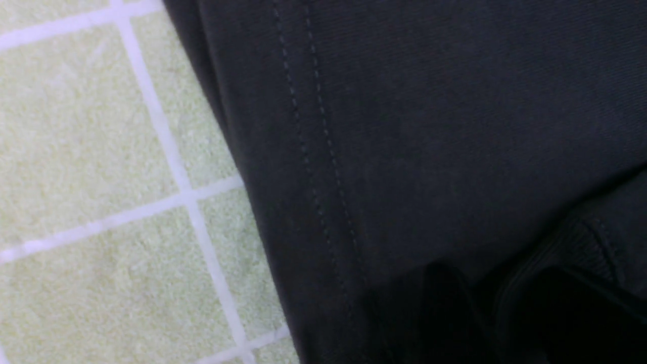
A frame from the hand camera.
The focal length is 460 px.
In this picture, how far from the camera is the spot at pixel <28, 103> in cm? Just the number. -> 8.6
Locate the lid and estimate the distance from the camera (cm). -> Can't see any lid
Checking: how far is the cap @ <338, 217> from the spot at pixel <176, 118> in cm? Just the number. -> Can't see any cap
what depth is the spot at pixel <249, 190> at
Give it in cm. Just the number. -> 9.8
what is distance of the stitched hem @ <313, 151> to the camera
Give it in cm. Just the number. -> 10.0
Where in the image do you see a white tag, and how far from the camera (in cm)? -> White tag not found
